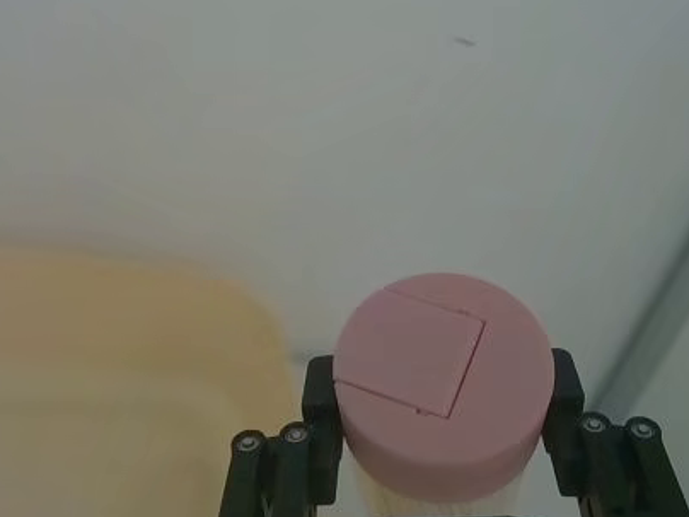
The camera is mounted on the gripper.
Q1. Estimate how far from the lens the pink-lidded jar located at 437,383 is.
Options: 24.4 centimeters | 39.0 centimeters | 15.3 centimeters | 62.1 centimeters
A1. 15.3 centimeters

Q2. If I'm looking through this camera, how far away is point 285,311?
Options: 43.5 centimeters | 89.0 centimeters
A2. 43.5 centimeters

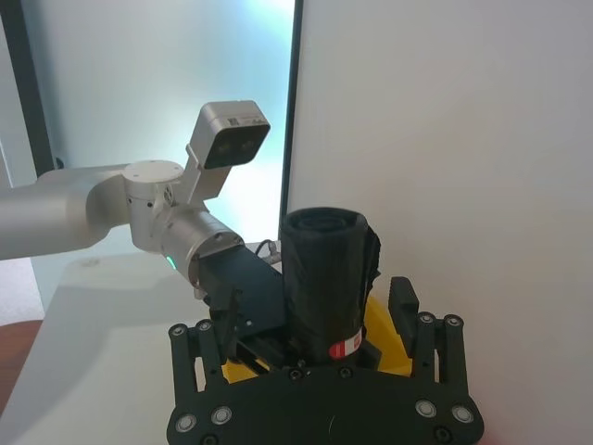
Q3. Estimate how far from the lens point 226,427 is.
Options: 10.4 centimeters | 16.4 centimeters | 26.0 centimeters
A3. 10.4 centimeters

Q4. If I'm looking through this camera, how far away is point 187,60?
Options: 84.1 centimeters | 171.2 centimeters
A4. 84.1 centimeters

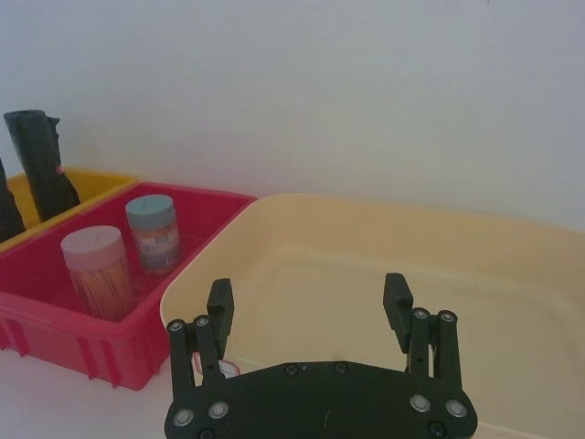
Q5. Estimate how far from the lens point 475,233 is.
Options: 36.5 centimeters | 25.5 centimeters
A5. 36.5 centimeters

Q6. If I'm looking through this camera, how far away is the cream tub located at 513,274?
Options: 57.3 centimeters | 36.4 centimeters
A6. 36.4 centimeters

